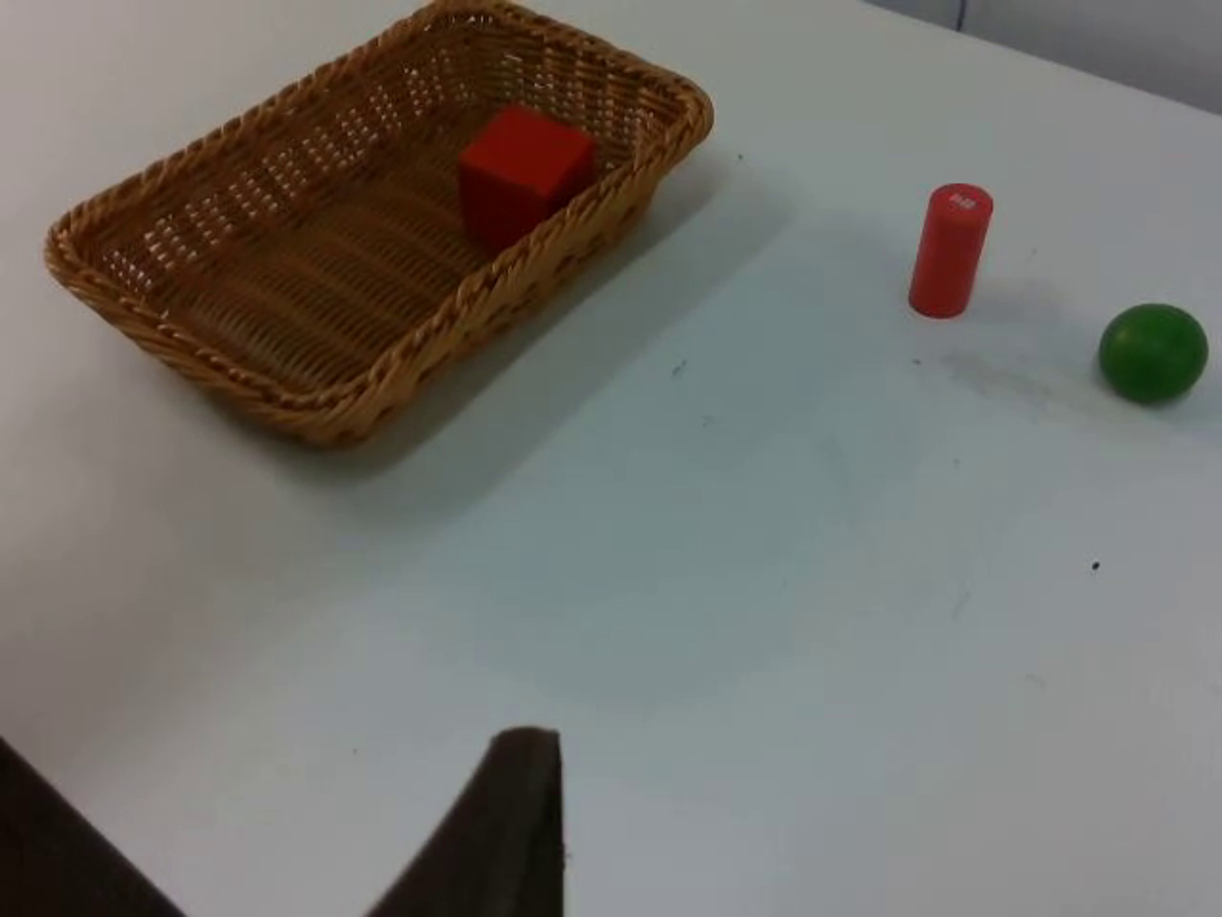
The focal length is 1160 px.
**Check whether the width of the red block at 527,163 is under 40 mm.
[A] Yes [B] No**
B

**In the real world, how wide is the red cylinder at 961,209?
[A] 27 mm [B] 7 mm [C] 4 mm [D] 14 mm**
A

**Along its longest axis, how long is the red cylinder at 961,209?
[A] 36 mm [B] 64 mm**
B

